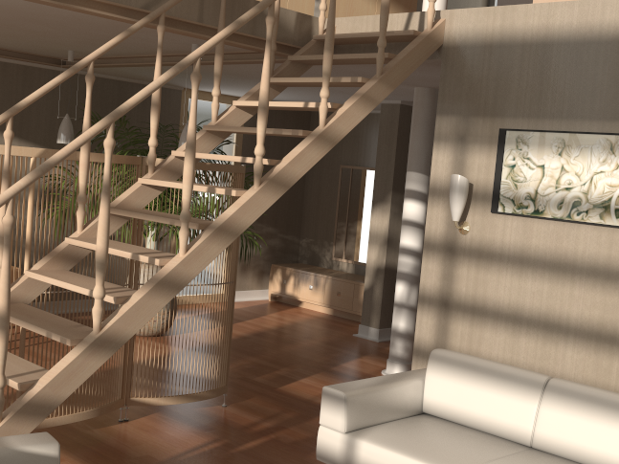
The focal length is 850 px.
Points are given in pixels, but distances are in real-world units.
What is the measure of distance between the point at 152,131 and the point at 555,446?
2773 millimetres

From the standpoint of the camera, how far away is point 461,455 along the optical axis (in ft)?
12.8

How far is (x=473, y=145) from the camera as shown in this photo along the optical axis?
499 cm

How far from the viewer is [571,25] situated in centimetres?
453

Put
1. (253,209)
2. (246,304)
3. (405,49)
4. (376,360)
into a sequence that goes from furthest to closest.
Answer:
(246,304), (376,360), (405,49), (253,209)

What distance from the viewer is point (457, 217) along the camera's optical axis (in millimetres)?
4927

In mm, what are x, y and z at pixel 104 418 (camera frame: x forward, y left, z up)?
(5371, 1271, -1163)

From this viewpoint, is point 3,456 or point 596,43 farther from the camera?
point 596,43

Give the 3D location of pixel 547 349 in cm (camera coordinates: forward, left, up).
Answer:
(462, -132, -65)

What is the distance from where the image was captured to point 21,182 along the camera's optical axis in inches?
135

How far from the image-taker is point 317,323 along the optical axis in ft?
30.1

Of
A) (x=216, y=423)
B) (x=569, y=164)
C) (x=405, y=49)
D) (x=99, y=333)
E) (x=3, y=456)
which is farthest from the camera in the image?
(x=216, y=423)

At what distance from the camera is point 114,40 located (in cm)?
467

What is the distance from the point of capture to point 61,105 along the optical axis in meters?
8.40

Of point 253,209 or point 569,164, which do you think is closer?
point 253,209

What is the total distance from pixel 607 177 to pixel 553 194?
330 mm

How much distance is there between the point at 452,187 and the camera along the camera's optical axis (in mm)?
4911

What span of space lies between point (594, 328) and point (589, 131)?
1.05 m

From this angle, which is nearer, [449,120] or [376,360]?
[449,120]

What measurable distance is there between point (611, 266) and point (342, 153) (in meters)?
6.21

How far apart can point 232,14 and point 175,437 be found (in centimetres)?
261

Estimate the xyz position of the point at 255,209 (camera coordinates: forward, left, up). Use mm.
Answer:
(4260, 265, 114)

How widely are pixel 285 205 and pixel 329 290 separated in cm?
146
